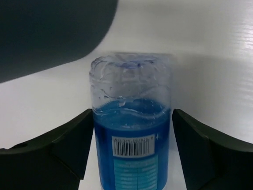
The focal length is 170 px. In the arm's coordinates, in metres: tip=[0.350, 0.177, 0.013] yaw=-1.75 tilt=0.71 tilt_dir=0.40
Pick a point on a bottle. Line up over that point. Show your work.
Bottle: at (133, 156)
Spot straight below the gripper: (133, 112)
Offset right in the picture ~ 0.015 m
Offset up in the picture ~ -0.019 m
Picture right, in the arm's axes = (cos(yaw), sin(yaw)) = (cos(-1.75), sin(-1.75)) = (-0.178, -0.984)
Picture up, in the arm's axes = (-sin(yaw), cos(yaw)) = (0.984, -0.178)
Move = offset right * picture right + offset up * picture up = 0.015 * (-0.178, -0.984) + (-0.019) * (0.984, -0.178) = (-0.021, -0.011) m
Goal = tip + move = (0.350, 0.177) + (-0.021, -0.011) = (0.329, 0.166) m
Length of the move = sqrt((-0.021)**2 + (-0.011)**2) = 0.024 m
Already lined up (within 0.02 m)? 0.024 >= 0.02, so no
